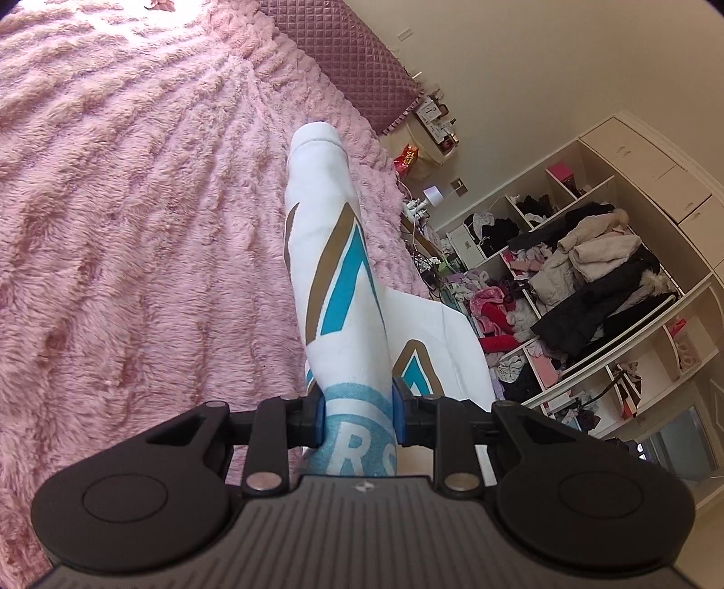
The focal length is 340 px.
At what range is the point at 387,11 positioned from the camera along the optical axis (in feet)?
4.922

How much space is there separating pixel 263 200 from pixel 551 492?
23.39 inches

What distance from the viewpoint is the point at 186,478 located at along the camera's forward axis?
5.5cm

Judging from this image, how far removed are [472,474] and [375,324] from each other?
0.077 meters

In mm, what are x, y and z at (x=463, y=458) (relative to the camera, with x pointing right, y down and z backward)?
(22, 35, -67)

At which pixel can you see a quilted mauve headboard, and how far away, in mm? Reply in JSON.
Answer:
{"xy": [353, 59], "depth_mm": 1505}

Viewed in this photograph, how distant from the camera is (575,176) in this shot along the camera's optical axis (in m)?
2.587

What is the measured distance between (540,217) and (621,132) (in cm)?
120.3

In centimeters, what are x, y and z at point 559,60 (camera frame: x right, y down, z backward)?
(152.9, -186.9, -176.9)

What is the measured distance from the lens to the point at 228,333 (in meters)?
0.326

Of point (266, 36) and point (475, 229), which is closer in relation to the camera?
point (266, 36)

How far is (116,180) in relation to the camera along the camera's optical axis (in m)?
0.283

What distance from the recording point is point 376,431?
0.106 meters

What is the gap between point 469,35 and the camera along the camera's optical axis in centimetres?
165.5

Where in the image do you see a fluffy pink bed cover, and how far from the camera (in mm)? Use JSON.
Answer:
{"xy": [135, 226], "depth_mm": 282}

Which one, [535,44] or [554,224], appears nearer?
[535,44]

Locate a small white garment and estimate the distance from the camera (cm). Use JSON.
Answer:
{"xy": [337, 271], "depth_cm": 13.5}

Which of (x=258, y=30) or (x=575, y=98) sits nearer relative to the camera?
(x=258, y=30)

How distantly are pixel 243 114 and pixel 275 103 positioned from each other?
0.402 metres

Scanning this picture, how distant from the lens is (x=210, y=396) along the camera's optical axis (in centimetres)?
26.8
